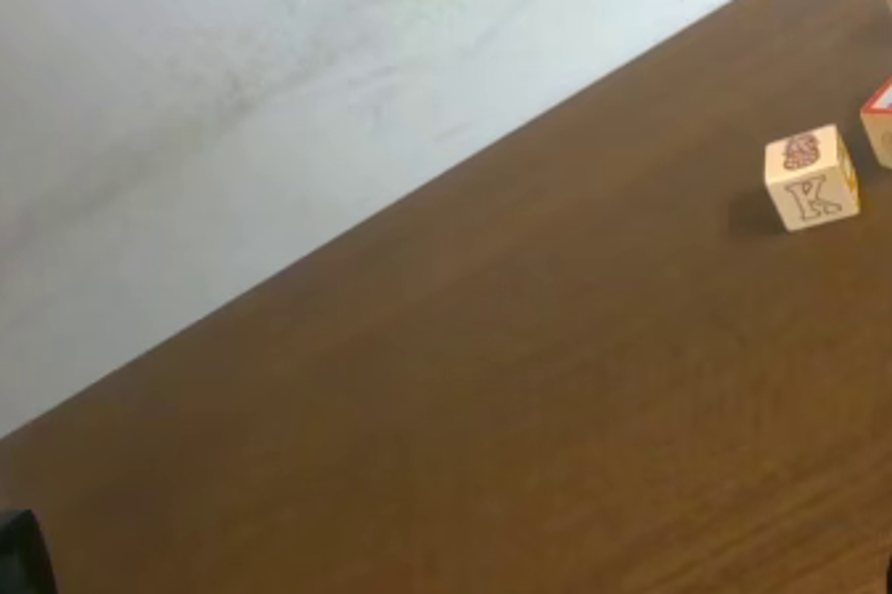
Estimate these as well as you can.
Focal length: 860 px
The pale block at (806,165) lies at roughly three hundred fifty-six millimetres from the camera.
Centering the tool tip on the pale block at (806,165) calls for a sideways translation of one hundred thirty-seven millimetres right.
